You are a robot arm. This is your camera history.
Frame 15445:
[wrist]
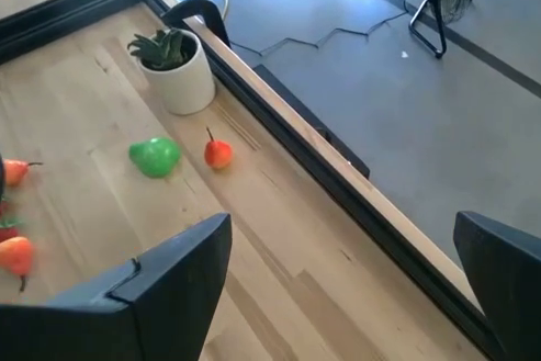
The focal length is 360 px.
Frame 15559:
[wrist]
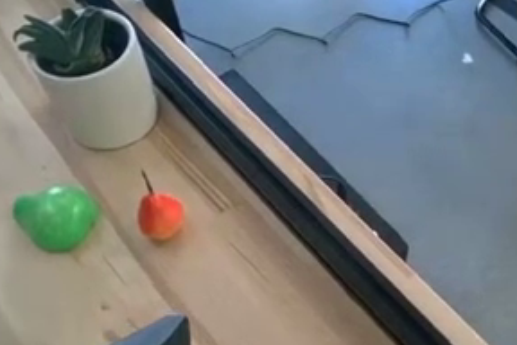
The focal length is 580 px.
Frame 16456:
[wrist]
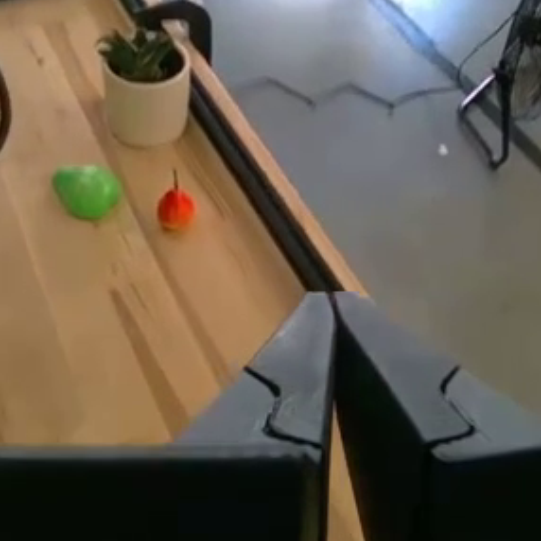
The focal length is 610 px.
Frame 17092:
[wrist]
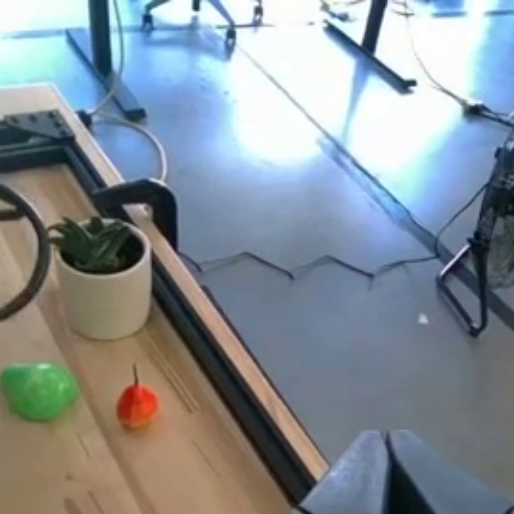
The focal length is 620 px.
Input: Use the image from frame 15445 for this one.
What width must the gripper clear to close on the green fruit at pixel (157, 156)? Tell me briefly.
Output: For the green fruit at pixel (157, 156), the width is 5.2 centimeters.
